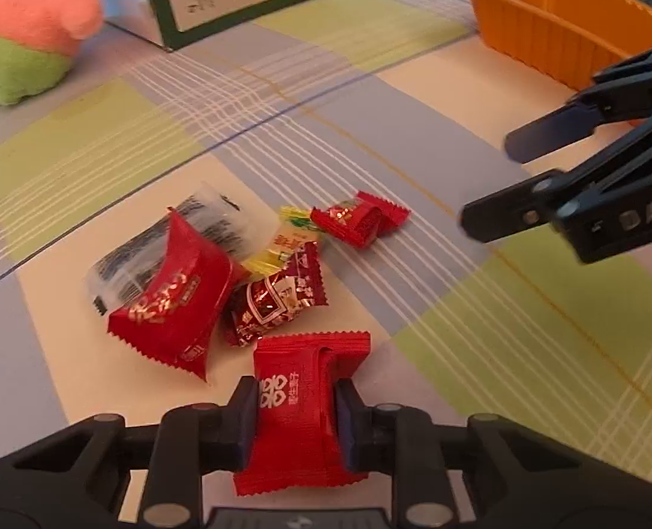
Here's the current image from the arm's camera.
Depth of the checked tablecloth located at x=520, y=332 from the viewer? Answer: 19.4 cm, roughly.
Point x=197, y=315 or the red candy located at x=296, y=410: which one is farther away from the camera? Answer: Point x=197, y=315 is further away.
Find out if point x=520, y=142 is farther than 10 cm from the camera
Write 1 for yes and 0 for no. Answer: 1
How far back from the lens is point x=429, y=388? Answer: 18.0 cm, roughly.
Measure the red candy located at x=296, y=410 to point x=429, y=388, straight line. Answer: roughly 6.9 cm
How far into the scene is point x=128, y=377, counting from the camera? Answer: Depth: 18.6 cm.
